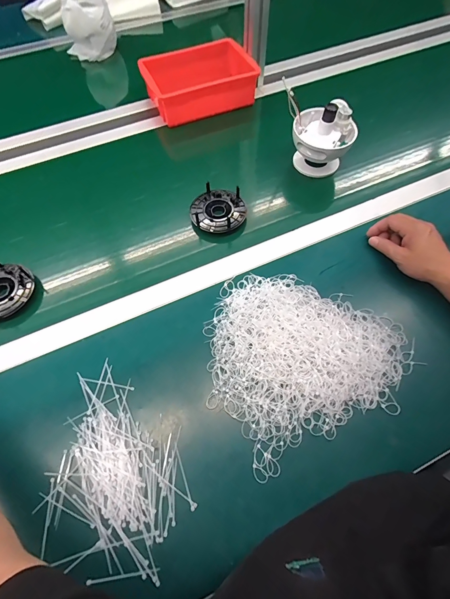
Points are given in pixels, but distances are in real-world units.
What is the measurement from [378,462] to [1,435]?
492 millimetres

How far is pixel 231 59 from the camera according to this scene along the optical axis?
0.711 meters

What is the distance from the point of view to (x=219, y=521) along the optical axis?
34.7 centimetres

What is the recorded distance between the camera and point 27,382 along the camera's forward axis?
43.3cm

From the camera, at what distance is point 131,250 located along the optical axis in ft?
1.762

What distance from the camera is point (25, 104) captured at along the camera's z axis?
36.51 inches

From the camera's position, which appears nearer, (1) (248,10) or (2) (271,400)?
(2) (271,400)

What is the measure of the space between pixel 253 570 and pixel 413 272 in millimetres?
441

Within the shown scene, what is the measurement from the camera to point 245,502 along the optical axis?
1.174 feet

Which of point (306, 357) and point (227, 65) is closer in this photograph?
point (306, 357)

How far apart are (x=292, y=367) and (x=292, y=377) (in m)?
0.012

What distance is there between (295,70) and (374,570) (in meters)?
1.090

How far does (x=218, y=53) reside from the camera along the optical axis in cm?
70.8

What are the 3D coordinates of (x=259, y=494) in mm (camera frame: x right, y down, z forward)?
(41, 235, 359)

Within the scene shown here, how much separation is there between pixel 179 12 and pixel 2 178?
31.42 inches

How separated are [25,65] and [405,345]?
46.57 inches

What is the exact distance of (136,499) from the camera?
35.7cm

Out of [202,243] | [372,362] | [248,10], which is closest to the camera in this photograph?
[372,362]

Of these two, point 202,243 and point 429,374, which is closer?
point 429,374

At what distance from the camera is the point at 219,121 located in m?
0.724

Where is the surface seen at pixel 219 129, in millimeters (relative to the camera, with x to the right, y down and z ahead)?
(-14, -422, 740)

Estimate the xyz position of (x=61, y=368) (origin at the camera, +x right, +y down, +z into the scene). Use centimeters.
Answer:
(-23.8, 10.1, 43.7)

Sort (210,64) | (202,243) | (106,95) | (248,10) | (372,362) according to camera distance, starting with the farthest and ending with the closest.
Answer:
1. (106,95)
2. (210,64)
3. (248,10)
4. (202,243)
5. (372,362)
